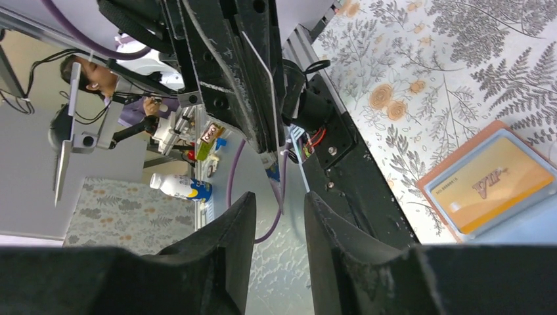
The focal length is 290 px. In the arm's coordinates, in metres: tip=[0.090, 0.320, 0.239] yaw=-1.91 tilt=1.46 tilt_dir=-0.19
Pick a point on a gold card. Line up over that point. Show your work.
Gold card: at (502, 176)
Where the gripper would land: (471, 251)
Offset right in the picture ≈ 0.049 m
Offset up in the picture ≈ 0.056 m
Picture right, in the arm's axes = (cos(yaw), sin(yaw)) = (cos(-1.91), sin(-1.91)) = (-0.333, -0.943)
Picture up, in the arm's axes = (-sin(yaw), cos(yaw)) = (0.943, -0.333)
Move = offset right · picture right + offset up · picture up = 0.049 · (-0.333, -0.943) + 0.056 · (0.943, -0.333) = (0.036, -0.065) m
Target = tip + move = (0.090, 0.320) + (0.036, -0.065) = (0.126, 0.255) m
Distance to move = √(0.036² + (-0.065)²) = 0.074 m
Lined up already (within 0.02 m)? 0.074 ≥ 0.02, so no
